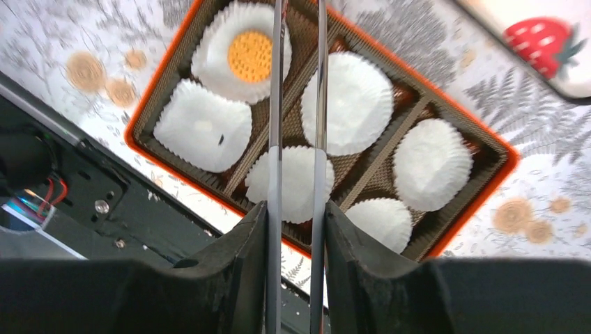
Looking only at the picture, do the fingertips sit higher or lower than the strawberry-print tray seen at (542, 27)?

lower

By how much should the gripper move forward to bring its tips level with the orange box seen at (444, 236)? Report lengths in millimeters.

61 mm

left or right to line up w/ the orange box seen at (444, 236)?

right

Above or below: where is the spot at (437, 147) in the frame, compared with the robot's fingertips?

above

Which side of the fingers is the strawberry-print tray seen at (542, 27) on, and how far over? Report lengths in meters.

0.246 m to the right

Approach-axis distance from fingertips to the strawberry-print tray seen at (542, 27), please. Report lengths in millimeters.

222 mm

